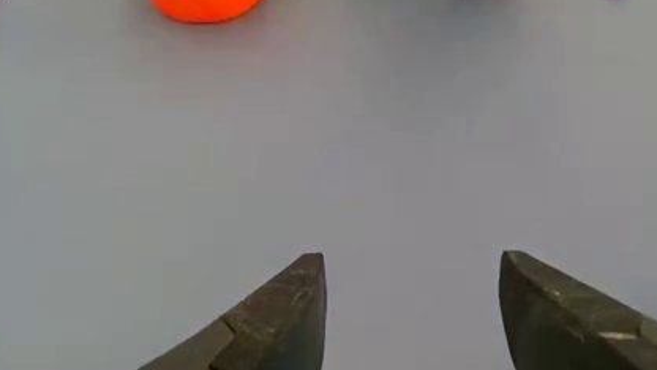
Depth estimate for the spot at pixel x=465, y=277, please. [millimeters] 301
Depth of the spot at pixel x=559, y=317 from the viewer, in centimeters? 7.6
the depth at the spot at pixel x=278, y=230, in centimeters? 32.0
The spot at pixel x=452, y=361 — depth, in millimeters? 274
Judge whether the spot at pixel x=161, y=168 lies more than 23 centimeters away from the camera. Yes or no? Yes.
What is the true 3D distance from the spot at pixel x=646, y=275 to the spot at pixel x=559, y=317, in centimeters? 27.6
